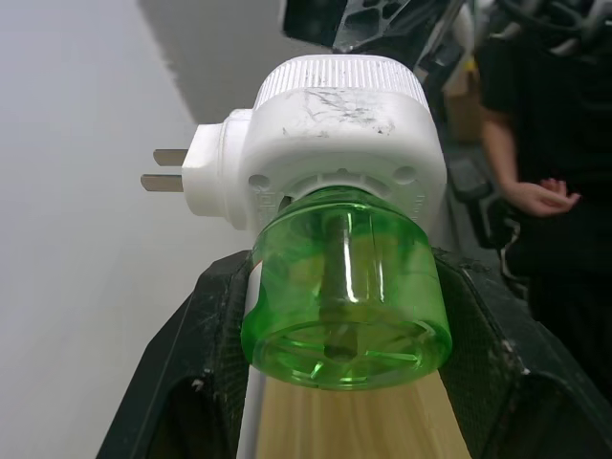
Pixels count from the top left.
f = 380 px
How far from the camera would you say pixel <580, 318> is?
A: 143 millimeters B: 876 millimeters C: 478 millimeters D: 261 millimeters
B
From where this photo was taken, how far away is pixel <332, 74>?
A: 169 millimeters B: 92 millimeters
B
State how much farther from the camera pixel <176, 83> is than pixel <288, 334>.
A: 936 millimeters B: 510 millimeters
B
Camera-to-pixel <230, 282> range?
A: 75 millimeters B: 147 millimeters
A
how far away is pixel <176, 83> from pixel <394, 373>
A: 57 millimeters B: 274 millimeters C: 125 millimeters D: 599 millimeters
D
Tell me the distance from the camera to pixel <495, 356>.
A: 29 millimeters B: 42 millimeters C: 89 millimeters D: 61 millimeters
D
